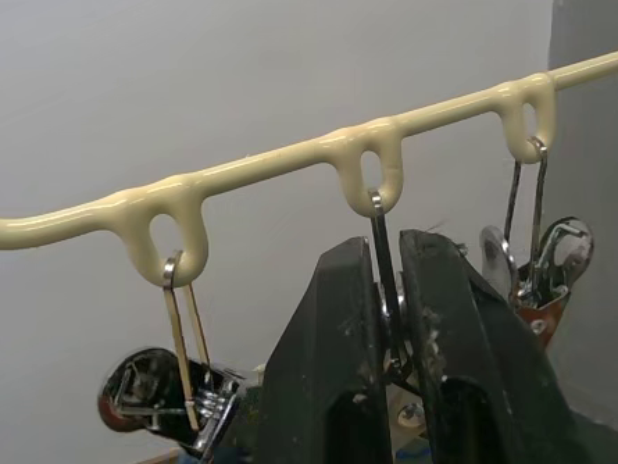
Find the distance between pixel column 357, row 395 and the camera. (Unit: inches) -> 2.6 inches
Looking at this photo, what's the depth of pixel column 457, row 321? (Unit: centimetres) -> 7.2 centimetres
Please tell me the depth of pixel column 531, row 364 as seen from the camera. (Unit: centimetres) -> 6.7 centimetres
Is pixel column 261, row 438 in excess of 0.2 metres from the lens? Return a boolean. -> False
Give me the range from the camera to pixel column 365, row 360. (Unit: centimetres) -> 7.0 centimetres
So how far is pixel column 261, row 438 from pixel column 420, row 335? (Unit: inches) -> 0.9 inches
